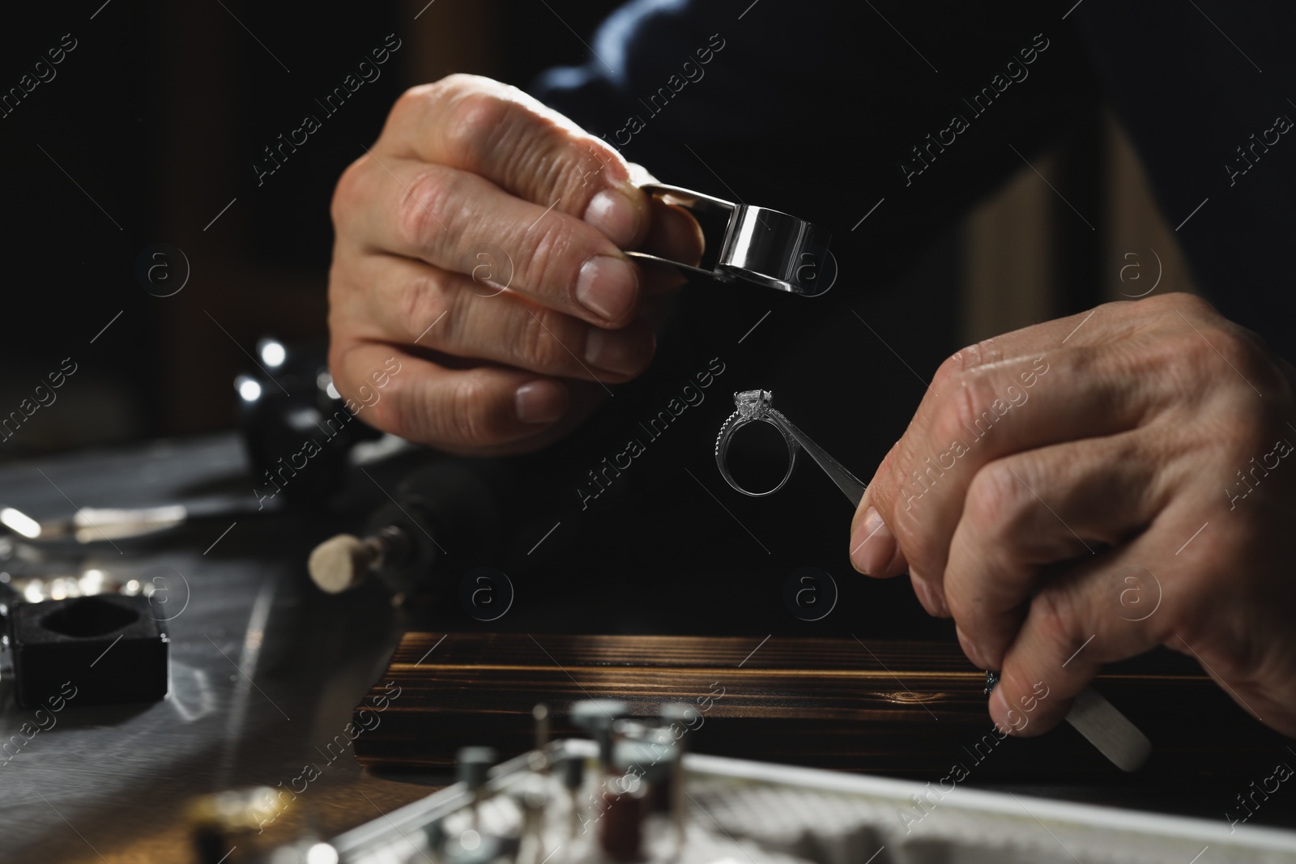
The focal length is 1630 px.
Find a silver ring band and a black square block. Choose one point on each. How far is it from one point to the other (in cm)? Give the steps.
Silver ring band: at (744, 417), depth ≈ 41.1 cm
Black square block: at (88, 650), depth ≈ 39.4 cm
Difference in the image plane ≈ 16.9 cm
Depth difference = 41.1 - 39.4 = 1.7 cm
Total distance = √(difference in the image plane² + depth difference²) = √(16.9² + 1.7²) = 17.0 cm
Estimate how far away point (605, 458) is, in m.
0.554
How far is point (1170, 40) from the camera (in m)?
0.532
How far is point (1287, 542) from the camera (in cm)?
34.1
